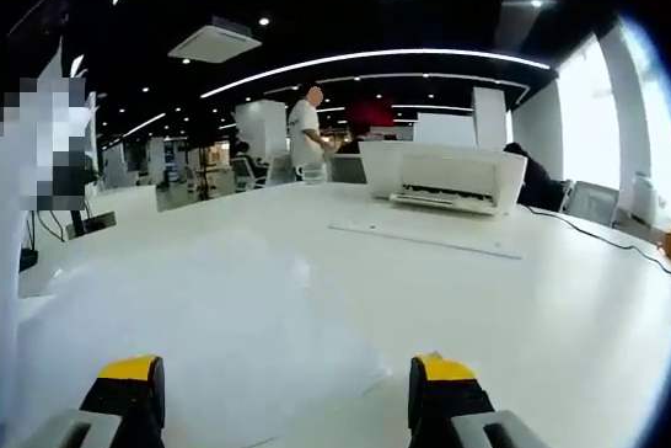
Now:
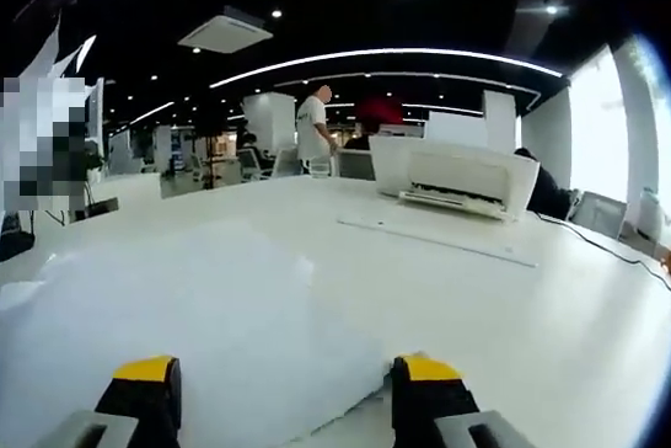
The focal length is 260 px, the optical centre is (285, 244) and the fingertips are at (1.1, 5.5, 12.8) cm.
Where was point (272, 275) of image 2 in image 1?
[270, 281]
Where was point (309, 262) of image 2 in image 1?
[305, 265]
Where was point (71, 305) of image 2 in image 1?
[83, 317]
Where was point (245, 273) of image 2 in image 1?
[245, 281]
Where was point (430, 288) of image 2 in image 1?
[419, 286]
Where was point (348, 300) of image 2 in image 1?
[342, 302]
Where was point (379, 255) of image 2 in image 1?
[371, 258]
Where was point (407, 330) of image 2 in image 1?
[401, 330]
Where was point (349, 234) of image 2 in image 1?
[343, 239]
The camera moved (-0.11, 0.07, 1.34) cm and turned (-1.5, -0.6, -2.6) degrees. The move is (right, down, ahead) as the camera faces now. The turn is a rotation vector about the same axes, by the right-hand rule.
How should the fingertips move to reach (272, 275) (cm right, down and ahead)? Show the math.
In image 1: (270, 281)
Lens distortion: small
Without the rotation = (270, 281) rotated by (1.5, 0.6, 2.6) degrees = (271, 273)
Shift in y = 273 - 275 = -2 px, too small to triangulate
Depth by eye ~ 21.5 cm
Right of the camera = (x - centre x) * depth / focal length = (272 - 285) * 21.5 / 260 = -1.1 cm
Down from the camera = (y - centre y) * depth / focal length = (275 - 244) * 21.5 / 260 = 2.6 cm
Offset = (right, down, depth) - fingertips = (-1.1, 2.6, 21.5) - (1.1, 5.5, 12.8) = (-2.2, -2.9, 8.7) cm
Between the fingers? no
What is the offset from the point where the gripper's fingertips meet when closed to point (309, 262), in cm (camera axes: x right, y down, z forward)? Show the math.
In image 1: (305, 265)
Lens distortion: small
Without the rotation = (305, 265) rotated by (1.5, 0.6, 2.6) degrees = (307, 259)
Shift in y = 259 - 262 = -3 px, too small to triangulate
Depth by eye ~ 23.6 cm
Right of the camera = (x - centre x) * depth / focal length = (309 - 285) * 23.6 / 260 = 2.2 cm
Down from the camera = (y - centre y) * depth / focal length = (262 - 244) * 23.6 / 260 = 1.6 cm
Offset = (right, down, depth) - fingertips = (2.2, 1.6, 23.6) - (1.1, 5.5, 12.8) = (1.1, -3.9, 10.8) cm
Between the fingers? no
